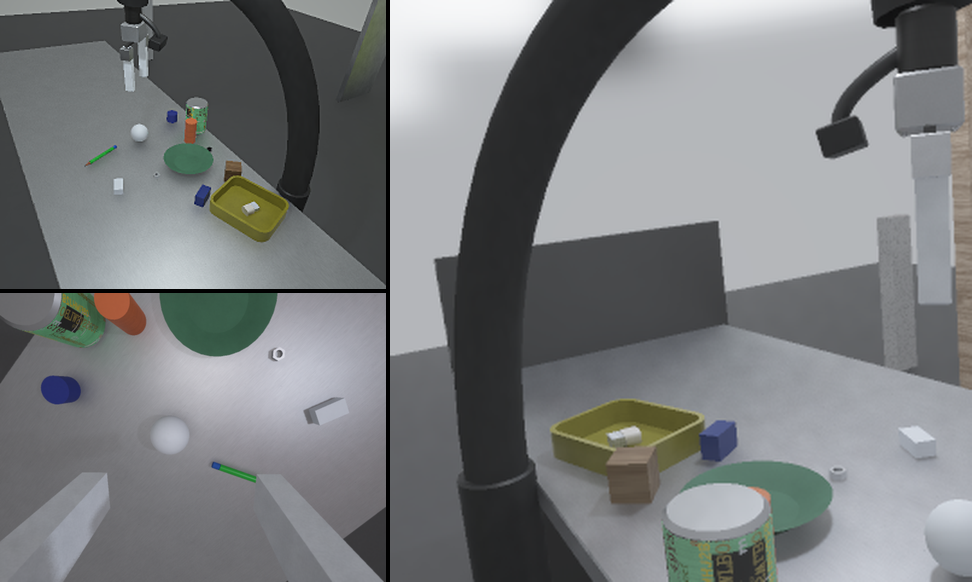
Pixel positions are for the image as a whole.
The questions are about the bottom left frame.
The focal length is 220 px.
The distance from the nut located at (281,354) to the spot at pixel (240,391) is 3.0 in.
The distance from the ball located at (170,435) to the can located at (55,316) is 6.8 in.
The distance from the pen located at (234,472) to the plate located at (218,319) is 8.9 in.
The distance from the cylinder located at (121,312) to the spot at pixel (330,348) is 11.2 in.
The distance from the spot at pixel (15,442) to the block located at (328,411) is 19.3 in.
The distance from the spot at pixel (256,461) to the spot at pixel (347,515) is 7.4 in.
